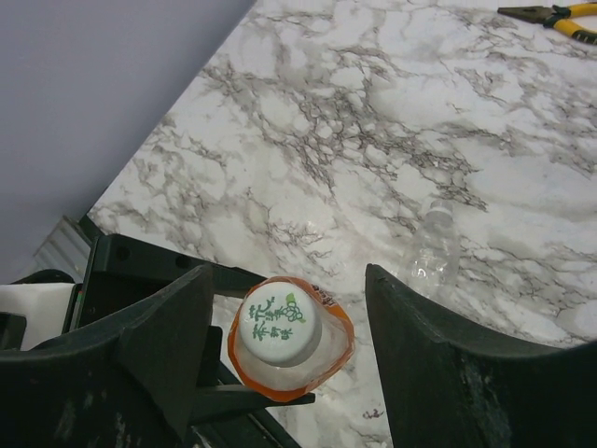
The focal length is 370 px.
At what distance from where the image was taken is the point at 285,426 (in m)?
0.465

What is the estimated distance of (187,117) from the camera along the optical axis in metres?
0.663

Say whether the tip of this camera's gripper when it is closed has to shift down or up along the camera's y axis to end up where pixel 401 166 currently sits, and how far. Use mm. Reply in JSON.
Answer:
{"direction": "up", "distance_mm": 104}

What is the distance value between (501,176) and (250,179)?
0.359 metres

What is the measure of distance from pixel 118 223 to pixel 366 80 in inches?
19.14

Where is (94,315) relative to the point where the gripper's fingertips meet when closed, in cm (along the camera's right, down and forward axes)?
(-10.1, 2.6, 3.9)

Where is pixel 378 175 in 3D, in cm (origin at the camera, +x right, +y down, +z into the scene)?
(10.9, -7.3, 52.0)

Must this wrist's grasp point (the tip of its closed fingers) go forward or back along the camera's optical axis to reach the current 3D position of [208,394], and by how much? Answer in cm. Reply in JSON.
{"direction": "forward", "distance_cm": 4.4}

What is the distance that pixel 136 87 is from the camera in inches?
25.55

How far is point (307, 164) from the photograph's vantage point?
1.836 feet

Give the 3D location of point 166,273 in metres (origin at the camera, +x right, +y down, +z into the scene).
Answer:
(-0.076, 0.026, 0.205)

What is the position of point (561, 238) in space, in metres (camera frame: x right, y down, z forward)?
(0.308, 0.014, 0.428)

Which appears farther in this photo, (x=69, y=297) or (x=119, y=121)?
(x=119, y=121)

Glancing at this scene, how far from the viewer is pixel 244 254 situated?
55.0 cm

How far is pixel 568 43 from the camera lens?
49.0cm

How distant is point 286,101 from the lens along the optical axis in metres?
0.605

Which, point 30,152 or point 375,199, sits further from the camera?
point 30,152

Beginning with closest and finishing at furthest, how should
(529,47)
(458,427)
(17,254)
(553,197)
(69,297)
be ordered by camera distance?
(458,427) < (69,297) < (553,197) < (529,47) < (17,254)

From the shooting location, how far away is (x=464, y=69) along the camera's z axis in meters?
0.525

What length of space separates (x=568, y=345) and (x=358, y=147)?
35.6 cm

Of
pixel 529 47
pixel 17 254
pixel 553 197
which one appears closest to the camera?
pixel 553 197

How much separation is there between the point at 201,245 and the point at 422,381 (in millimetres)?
534

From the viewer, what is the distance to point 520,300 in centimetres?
42.4

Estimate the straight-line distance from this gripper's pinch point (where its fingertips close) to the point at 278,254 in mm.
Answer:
386

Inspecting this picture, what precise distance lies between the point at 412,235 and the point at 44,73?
0.579 metres

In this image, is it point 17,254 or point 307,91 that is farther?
point 17,254

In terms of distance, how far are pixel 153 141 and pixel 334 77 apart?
1.140 feet
